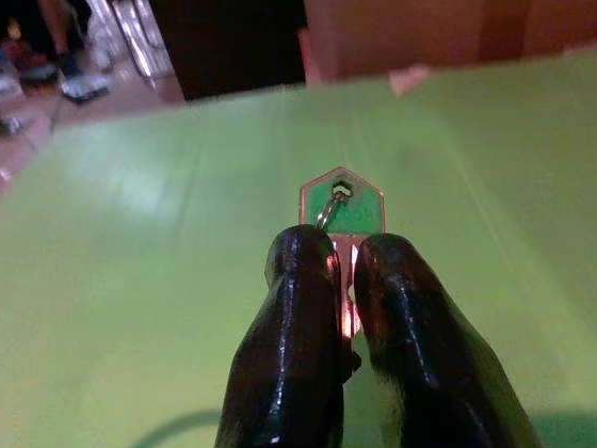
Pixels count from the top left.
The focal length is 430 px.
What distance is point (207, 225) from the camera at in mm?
Roughly 271 mm
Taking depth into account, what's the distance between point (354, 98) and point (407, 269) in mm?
Roughly 306 mm
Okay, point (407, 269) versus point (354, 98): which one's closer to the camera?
Point (407, 269)
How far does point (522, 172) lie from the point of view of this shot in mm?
Roughly 261 mm
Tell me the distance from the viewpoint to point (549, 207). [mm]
Roughly 237 mm
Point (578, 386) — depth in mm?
Roughly 165 mm
